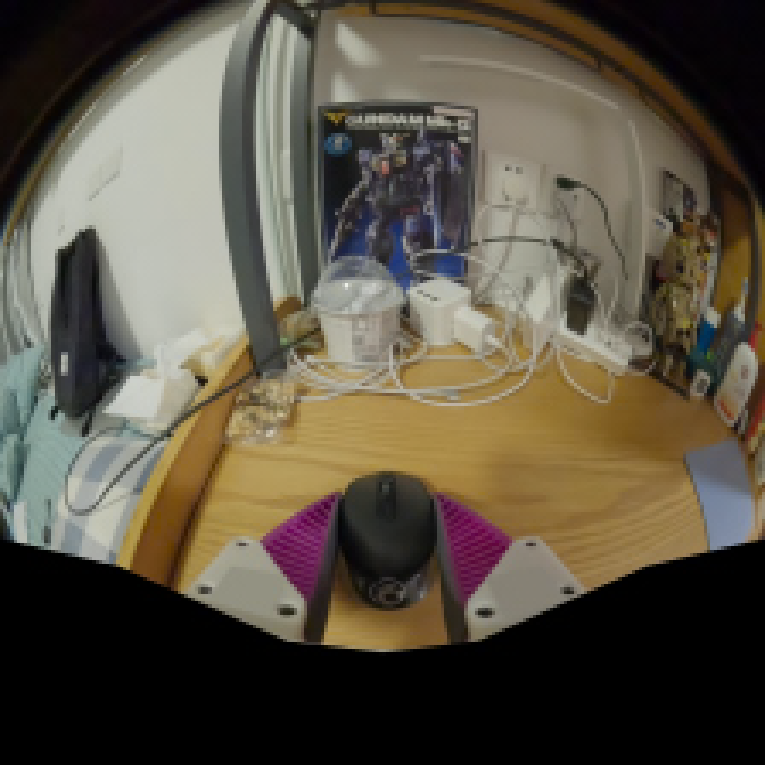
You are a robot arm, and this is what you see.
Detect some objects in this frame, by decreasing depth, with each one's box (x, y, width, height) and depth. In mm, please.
- white power adapter: [410, 280, 61, 65], 327 mm
- white power adapter: [454, 307, 45, 48], 324 mm
- white charging cable: [290, 335, 246, 68], 309 mm
- white power strip: [557, 314, 75, 62], 308 mm
- white power adapter: [523, 273, 34, 79], 297 mm
- Gundam model box: [318, 102, 160, 188], 296 mm
- white plastic tub: [314, 256, 89, 109], 274 mm
- clear plastic bag: [225, 369, 72, 75], 258 mm

